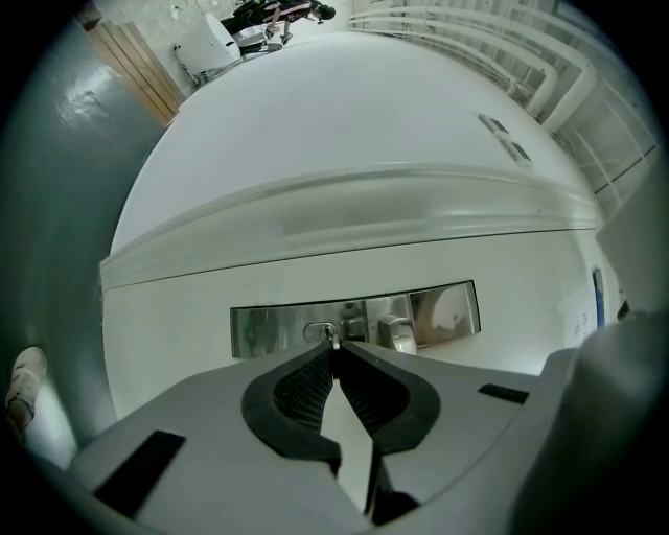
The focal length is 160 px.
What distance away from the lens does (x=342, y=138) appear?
22.4cm

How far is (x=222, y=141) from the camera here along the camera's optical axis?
0.874 feet

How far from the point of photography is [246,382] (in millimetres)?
52

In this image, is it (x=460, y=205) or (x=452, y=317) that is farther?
(x=460, y=205)

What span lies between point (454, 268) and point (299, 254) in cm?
20.2

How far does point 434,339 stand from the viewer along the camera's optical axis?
15.6 cm

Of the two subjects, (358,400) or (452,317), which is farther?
(452,317)

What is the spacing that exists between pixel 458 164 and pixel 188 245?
1.497 ft

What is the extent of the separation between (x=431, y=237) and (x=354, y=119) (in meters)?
0.257

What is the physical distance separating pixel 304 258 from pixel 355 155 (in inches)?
6.71

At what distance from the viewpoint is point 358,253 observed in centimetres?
19.3

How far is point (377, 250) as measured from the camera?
0.191m

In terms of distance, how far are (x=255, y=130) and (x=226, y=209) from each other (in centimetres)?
21.8

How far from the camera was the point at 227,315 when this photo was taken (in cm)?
19.3

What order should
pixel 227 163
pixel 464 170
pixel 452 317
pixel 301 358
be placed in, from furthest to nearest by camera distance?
pixel 227 163 > pixel 464 170 > pixel 452 317 > pixel 301 358

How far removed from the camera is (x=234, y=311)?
190 mm

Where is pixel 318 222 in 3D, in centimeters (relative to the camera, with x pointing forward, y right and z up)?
(19.7, -1.9, 5.6)

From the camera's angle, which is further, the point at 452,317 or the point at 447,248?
the point at 447,248

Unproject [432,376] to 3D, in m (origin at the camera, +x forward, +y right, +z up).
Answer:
(0.052, 0.041, -0.047)

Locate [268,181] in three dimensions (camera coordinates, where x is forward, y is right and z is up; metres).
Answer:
(0.205, -0.095, 0.123)

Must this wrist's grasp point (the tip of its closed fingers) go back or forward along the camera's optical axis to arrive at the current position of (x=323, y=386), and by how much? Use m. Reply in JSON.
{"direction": "back", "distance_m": 0.022}

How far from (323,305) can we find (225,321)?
14.6 cm

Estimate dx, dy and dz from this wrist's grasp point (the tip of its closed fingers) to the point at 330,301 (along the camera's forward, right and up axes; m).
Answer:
(0.071, -0.011, 0.011)

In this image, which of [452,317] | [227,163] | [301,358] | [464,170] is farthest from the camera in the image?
[227,163]

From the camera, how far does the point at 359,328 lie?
16.6 centimetres

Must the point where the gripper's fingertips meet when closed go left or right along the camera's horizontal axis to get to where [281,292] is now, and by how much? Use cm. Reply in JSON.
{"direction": "left", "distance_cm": 7.3}

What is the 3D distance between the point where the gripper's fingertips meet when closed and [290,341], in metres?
0.094
